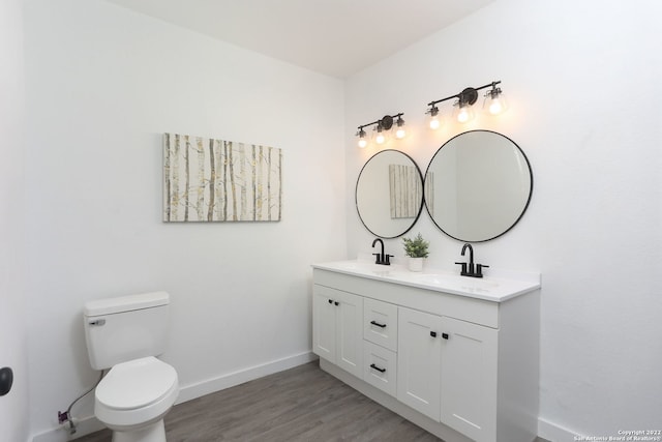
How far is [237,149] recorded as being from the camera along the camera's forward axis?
2510 mm

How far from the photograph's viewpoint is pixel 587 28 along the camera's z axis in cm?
171

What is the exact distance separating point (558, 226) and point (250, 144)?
215 centimetres

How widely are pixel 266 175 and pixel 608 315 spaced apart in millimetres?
2336

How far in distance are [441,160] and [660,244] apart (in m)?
1.25

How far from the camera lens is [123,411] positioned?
1431 millimetres

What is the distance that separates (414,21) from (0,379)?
2642mm

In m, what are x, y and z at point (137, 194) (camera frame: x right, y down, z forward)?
(-1.26, -0.18, 2.13)

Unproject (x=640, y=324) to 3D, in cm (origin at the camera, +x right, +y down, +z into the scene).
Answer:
(148, 49, 157)

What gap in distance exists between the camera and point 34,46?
1.82 meters

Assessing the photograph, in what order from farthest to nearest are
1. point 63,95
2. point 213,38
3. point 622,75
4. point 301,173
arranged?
point 301,173, point 213,38, point 63,95, point 622,75

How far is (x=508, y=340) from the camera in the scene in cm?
163

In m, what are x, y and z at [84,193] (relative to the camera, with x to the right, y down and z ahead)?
(-1.48, -0.17, 1.96)

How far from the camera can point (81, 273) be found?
195 centimetres

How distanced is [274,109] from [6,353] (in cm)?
222

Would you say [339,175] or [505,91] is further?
[339,175]

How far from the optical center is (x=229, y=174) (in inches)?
97.0

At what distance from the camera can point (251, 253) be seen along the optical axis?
2623 mm

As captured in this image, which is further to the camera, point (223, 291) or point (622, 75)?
point (223, 291)

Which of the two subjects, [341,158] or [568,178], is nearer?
[568,178]

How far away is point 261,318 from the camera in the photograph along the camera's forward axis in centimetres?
266

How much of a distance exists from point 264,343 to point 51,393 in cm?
132

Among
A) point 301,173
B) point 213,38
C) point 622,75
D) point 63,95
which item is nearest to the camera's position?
point 622,75
